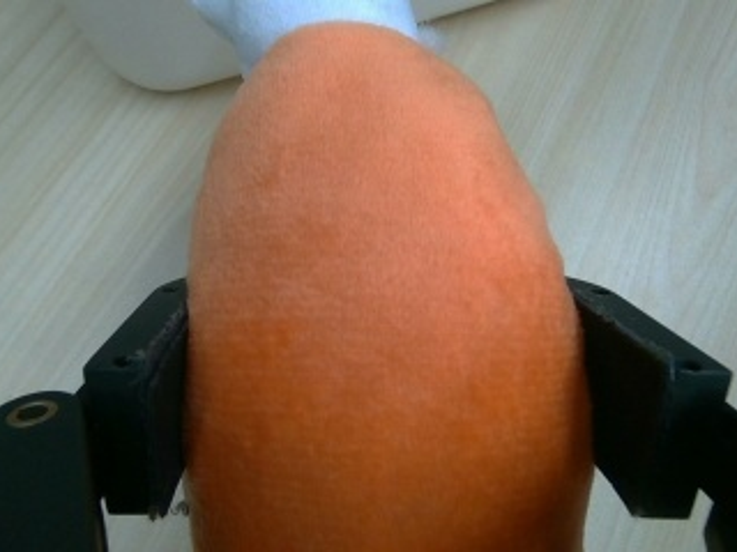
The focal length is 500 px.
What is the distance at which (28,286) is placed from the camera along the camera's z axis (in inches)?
7.62

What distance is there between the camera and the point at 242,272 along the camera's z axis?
7.2 centimetres

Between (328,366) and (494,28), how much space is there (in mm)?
227

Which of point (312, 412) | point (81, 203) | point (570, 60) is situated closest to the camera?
point (312, 412)

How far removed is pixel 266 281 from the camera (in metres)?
0.070

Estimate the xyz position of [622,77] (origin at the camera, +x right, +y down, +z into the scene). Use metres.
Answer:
(0.117, -0.092, 0.238)

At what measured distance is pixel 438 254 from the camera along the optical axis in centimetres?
7.1

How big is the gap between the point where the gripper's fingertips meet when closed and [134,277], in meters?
0.128

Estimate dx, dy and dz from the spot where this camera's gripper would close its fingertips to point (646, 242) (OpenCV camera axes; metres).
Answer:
(0.114, -0.022, 0.103)

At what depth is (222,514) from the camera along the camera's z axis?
0.069 meters

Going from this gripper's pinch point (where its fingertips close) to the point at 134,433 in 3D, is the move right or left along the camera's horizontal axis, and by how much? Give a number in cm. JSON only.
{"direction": "left", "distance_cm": 3.3}

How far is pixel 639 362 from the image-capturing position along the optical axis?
0.244ft

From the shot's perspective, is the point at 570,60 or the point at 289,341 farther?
the point at 570,60

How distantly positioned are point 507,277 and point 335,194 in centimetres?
2.8

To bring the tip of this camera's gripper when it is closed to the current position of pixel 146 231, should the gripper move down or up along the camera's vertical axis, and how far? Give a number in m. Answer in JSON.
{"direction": "up", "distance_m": 0.026}

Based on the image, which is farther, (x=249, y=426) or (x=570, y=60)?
(x=570, y=60)

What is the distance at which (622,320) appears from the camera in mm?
81

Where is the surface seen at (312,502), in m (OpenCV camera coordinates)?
(-0.007, 0.029, 0.064)

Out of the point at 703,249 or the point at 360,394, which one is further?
the point at 703,249

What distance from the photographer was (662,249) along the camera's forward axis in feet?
0.710

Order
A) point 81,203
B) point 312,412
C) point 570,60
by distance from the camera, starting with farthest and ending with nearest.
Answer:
point 570,60
point 81,203
point 312,412

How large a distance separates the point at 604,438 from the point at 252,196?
0.067m

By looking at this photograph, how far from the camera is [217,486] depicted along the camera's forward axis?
0.228ft

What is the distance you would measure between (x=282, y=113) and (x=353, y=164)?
16mm

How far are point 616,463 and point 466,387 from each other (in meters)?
0.030

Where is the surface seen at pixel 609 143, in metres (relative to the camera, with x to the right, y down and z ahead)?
(0.106, -0.059, 0.228)

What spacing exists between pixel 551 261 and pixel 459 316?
0.021m
